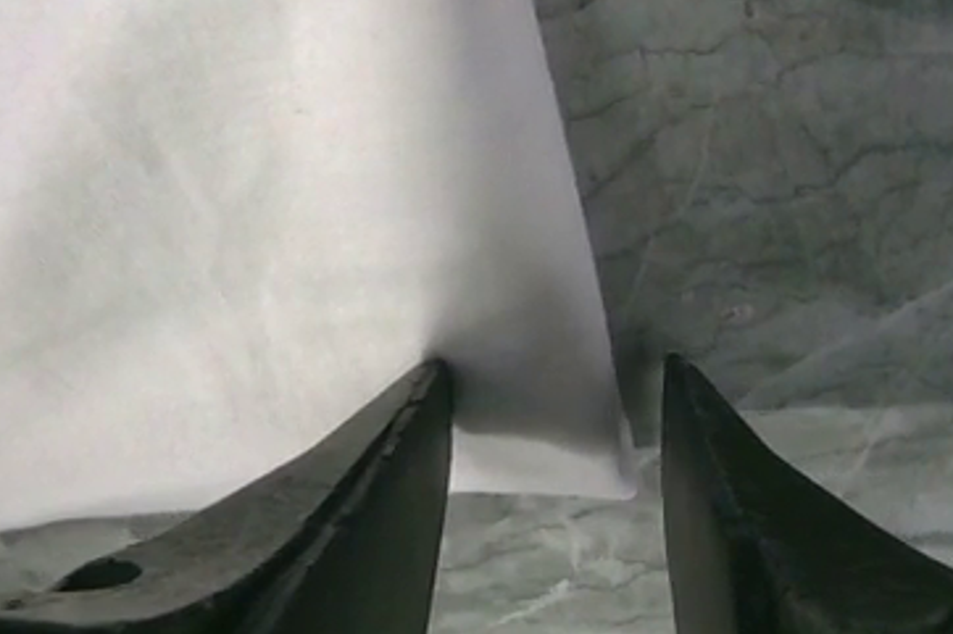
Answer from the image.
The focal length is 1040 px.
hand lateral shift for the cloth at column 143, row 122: 4.8 cm left.
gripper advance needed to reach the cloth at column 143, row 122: 0.9 cm.
